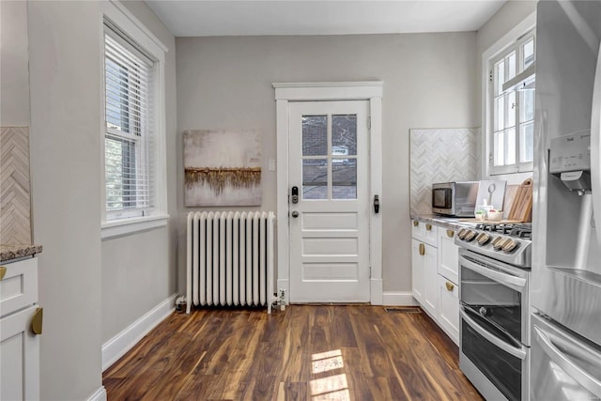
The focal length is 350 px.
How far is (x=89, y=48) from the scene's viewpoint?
1652mm

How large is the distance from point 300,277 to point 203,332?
41.7 inches

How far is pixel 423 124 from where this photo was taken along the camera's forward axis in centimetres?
335

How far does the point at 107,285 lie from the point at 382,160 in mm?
2485

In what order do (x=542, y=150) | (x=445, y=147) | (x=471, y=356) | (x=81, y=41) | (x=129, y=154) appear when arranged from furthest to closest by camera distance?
1. (x=445, y=147)
2. (x=129, y=154)
3. (x=471, y=356)
4. (x=81, y=41)
5. (x=542, y=150)

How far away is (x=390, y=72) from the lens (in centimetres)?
336

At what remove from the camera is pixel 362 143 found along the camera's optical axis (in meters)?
3.38

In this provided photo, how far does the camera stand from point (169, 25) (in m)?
3.18

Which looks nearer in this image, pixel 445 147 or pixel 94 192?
pixel 94 192

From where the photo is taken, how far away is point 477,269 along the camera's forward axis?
180cm

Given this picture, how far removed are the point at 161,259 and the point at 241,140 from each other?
1300 mm

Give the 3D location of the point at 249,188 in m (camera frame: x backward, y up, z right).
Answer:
(-3.36, 0.12, -0.49)

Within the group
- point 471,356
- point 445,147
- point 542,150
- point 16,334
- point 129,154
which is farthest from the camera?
point 445,147

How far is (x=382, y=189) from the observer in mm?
3371

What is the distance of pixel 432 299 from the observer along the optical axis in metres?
2.76

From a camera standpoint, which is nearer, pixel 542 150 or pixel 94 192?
pixel 542 150

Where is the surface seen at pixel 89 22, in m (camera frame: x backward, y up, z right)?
(-1.64, 0.83, -0.98)

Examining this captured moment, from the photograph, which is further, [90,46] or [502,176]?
[502,176]

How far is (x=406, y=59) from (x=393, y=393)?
9.29ft

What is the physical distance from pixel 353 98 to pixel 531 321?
2481mm

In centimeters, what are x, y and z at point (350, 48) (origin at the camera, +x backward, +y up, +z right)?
(-336, 145, 48)

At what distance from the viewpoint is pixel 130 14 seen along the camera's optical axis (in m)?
2.52

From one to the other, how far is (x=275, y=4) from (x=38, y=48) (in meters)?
1.94
